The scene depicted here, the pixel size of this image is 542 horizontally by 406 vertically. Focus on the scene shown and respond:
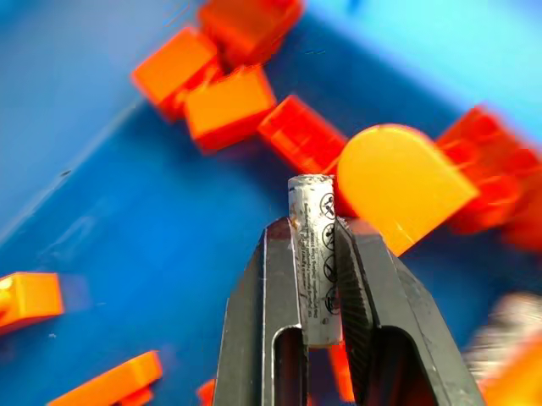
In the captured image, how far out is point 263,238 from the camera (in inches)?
3.37

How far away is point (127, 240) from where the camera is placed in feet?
0.418

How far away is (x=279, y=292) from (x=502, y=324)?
0.088 meters

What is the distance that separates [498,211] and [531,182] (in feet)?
0.043

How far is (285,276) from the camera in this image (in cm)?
7.0

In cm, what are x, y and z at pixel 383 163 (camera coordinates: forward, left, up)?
(9.9, -3.5, 1.2)

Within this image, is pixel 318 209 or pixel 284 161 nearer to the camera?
pixel 318 209

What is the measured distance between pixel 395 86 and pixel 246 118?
0.200 feet

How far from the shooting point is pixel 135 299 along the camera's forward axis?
0.399 feet

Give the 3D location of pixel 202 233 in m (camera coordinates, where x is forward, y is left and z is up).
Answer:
(0.125, 0.024, -0.011)

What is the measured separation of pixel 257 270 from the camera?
0.240 ft

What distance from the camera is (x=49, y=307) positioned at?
11.9 cm

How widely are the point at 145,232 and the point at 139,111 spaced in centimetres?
5.2

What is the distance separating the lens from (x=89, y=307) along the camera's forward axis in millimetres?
122

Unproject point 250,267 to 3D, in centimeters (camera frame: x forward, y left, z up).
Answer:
(7.5, 0.4, -1.5)

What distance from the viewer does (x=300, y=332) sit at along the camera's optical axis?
0.060 metres

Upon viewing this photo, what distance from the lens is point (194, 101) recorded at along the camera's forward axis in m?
0.125

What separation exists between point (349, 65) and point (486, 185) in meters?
0.070

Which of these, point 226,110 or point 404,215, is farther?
point 226,110

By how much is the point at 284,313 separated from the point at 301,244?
0.033 meters

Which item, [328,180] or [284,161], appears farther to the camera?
[284,161]
